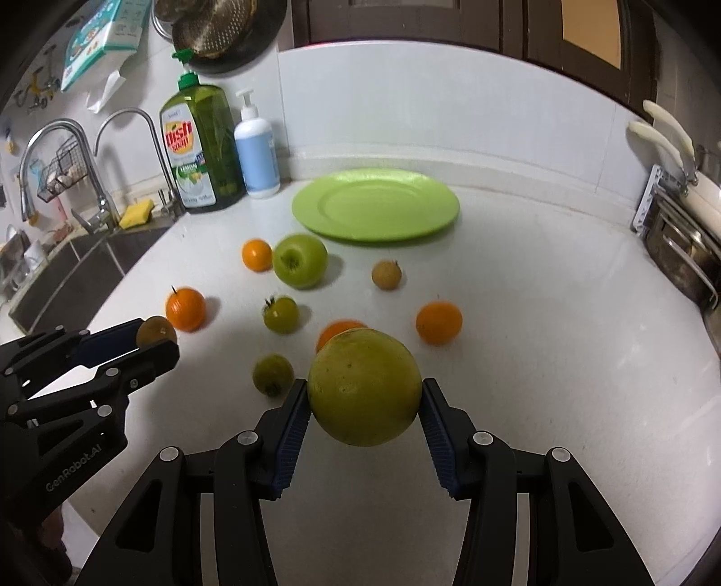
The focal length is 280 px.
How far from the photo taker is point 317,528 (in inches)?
4.80

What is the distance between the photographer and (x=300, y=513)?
0.421 feet

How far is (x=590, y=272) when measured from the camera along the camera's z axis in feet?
0.887

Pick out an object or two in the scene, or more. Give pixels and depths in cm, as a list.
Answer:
- small brown fruit (385,275): 23.8 cm
- empty green plate (375,204): 36.3 cm
- dish soap bottle (200,149): 31.2 cm
- green apple (299,260): 23.0 cm
- white pump bottle (256,149): 34.5 cm
- large yellow-green citrus (365,387): 9.7 cm

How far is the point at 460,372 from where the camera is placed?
19.2 centimetres

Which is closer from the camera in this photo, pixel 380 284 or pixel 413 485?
pixel 413 485

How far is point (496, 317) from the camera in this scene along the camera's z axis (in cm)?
22.7

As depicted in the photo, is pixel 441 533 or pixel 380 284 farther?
pixel 380 284

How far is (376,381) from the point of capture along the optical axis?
9.8 cm

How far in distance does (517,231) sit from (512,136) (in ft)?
0.616

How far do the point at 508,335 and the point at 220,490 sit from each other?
8.95 inches

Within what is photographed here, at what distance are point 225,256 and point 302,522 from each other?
11.54 inches

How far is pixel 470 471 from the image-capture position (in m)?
0.066

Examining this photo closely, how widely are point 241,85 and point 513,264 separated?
0.518 m

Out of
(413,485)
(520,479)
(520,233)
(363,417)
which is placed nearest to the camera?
(520,479)

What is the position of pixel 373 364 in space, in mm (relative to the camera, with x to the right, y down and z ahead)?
(3, 20, 100)

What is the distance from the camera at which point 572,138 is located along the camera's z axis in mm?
311

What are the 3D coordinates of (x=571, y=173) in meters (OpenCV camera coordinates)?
(0.384, -0.254, 0.361)
